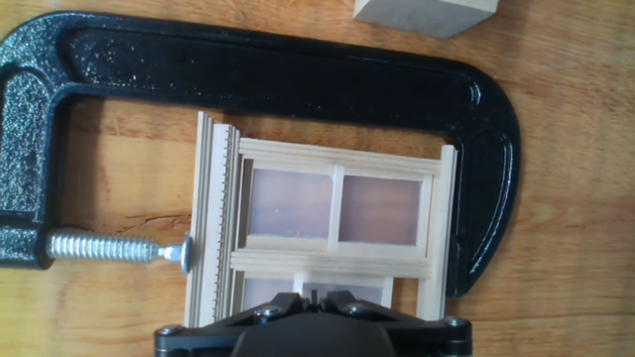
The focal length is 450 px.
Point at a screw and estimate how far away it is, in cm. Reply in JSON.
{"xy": [73, 243], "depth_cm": 23.1}
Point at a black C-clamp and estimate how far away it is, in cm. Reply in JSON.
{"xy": [75, 55], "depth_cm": 23.4}
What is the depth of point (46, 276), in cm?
25.1
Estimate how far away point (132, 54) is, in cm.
23.9
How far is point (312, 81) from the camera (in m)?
0.255
